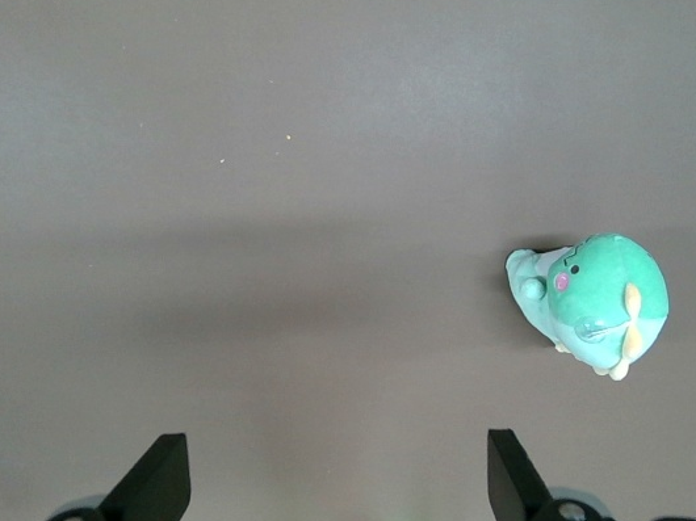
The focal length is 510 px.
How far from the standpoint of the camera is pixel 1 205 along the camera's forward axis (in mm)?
611

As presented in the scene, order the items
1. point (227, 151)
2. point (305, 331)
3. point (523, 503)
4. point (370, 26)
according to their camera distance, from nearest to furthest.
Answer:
point (523, 503), point (370, 26), point (227, 151), point (305, 331)

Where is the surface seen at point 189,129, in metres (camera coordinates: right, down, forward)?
(-0.178, -0.148, 0.580)

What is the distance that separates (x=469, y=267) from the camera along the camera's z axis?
0.601m

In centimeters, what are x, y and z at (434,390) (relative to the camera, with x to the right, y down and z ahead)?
(10.9, 16.4, 63.9)

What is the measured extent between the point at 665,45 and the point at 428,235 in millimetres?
331

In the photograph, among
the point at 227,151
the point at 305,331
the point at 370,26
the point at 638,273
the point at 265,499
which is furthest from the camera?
the point at 265,499

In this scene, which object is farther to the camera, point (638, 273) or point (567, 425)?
point (567, 425)

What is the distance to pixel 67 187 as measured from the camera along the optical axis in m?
0.602

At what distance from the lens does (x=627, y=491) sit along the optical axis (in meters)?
0.659

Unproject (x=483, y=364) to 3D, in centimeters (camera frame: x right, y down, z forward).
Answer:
(17.0, 12.9, 62.8)

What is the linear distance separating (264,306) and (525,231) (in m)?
0.325

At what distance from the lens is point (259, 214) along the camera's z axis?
0.599m

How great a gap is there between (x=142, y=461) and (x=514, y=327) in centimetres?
54.4

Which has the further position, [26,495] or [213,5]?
[26,495]

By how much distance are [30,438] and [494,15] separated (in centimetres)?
77.2

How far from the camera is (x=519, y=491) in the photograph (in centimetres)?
11.4

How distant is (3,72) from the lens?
575mm

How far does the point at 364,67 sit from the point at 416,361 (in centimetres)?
35.3

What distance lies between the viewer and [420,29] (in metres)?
0.543

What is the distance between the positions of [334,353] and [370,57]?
0.351 metres

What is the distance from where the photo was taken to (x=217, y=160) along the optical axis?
586mm

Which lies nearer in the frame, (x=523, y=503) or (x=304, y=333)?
(x=523, y=503)
